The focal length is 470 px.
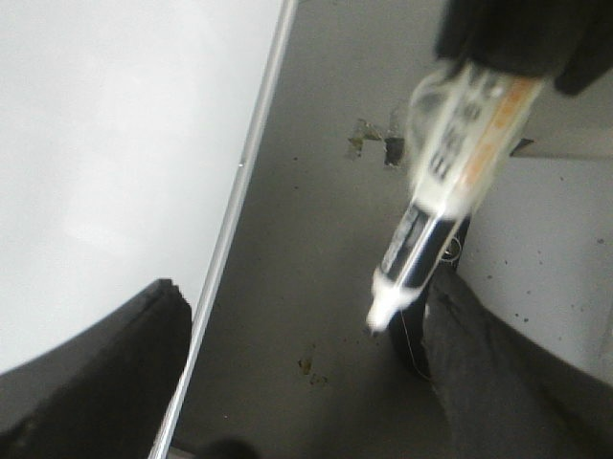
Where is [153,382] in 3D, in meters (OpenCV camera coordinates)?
(-0.032, 0.036, 0.098)

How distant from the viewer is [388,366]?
1056mm

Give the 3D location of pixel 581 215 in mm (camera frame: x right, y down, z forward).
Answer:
(352, 10, 608)

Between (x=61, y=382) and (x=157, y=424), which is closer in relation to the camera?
(x=61, y=382)

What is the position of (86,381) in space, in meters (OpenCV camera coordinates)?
(-0.034, 0.027, 0.073)

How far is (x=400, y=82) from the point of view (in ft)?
3.558

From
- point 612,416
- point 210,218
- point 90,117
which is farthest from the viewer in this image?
point 210,218

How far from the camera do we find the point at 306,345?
1075mm

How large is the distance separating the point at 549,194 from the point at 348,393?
0.630m

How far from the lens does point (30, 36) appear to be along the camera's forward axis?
0.283 m

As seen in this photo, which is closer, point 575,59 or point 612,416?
point 612,416

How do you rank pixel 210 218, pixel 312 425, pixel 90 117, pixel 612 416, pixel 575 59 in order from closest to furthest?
pixel 612 416
pixel 575 59
pixel 90 117
pixel 210 218
pixel 312 425

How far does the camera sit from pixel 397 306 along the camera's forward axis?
0.429ft

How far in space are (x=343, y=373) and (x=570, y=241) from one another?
615mm

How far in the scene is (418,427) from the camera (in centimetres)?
104.0

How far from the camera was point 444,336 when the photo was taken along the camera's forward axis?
0.346ft

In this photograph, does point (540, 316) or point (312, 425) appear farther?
point (312, 425)

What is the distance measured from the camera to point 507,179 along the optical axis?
0.801m

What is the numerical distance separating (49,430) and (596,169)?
2.245ft

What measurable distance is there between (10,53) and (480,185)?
289mm

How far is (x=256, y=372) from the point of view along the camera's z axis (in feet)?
3.543

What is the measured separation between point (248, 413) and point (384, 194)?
58.7cm

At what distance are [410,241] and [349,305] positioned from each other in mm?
984
